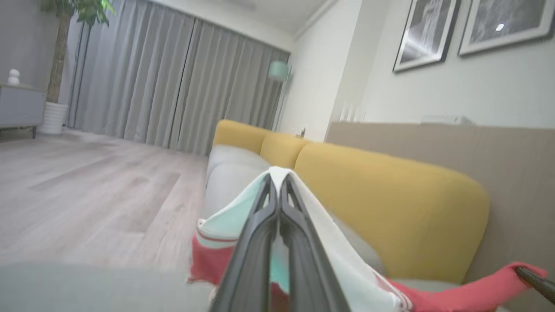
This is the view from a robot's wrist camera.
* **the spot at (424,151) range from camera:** 1.023m
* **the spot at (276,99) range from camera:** 3.645m
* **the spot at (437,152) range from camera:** 0.958m
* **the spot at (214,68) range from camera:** 3.249m
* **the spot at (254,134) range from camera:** 2.740m
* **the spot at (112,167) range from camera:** 1.790m
